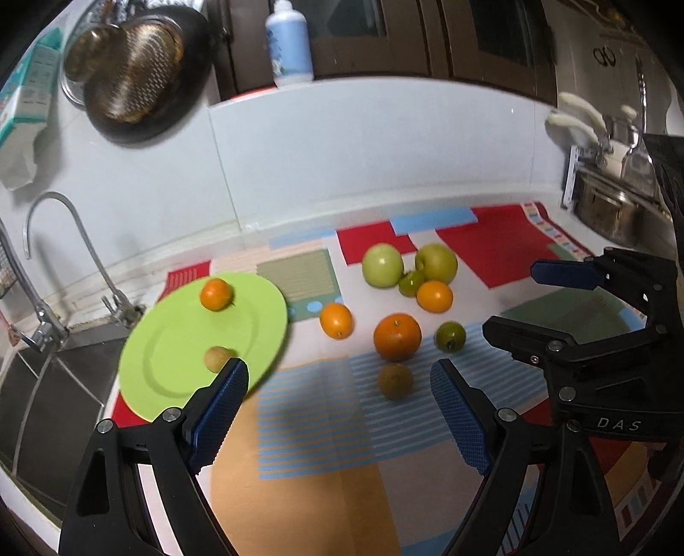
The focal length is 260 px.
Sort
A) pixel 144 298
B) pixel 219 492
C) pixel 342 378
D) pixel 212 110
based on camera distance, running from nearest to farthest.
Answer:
pixel 219 492 < pixel 342 378 < pixel 212 110 < pixel 144 298

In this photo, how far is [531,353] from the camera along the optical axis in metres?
0.093

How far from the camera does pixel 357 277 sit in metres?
0.323

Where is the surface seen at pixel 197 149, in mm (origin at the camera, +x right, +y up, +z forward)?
(-206, 205, 301)

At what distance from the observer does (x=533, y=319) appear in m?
0.228

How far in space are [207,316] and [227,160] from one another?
0.222 meters

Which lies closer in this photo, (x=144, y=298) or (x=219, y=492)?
(x=219, y=492)

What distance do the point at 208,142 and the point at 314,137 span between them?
0.156m

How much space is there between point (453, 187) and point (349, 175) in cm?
18.9

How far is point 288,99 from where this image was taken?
0.941ft

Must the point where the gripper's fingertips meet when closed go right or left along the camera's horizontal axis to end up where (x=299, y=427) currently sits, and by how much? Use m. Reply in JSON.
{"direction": "left", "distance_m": 0.031}

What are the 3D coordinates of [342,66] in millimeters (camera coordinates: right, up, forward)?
(6, 366, 315)

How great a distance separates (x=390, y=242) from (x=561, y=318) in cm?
25.6

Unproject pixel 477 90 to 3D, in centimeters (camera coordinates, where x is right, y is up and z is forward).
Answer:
(23.4, 33.8, 30.1)

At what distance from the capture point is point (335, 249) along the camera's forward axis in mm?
375

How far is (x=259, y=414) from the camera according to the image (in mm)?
193

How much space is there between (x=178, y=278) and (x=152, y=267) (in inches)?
2.90

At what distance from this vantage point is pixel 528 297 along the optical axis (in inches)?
10.00

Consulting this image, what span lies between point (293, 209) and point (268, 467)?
1.141ft

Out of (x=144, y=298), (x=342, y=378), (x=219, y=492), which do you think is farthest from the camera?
(x=144, y=298)

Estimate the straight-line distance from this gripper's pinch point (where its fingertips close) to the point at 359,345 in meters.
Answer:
0.114

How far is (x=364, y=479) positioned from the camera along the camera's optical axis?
145 millimetres

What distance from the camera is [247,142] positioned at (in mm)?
314

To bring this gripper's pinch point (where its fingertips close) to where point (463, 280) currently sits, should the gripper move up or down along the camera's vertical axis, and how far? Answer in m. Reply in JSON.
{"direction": "up", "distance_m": 0.047}

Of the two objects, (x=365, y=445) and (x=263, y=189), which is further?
(x=263, y=189)

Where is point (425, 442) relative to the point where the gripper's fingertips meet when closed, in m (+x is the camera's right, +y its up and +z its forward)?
(0.063, -0.075, 0.030)

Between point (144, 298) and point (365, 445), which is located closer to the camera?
point (365, 445)
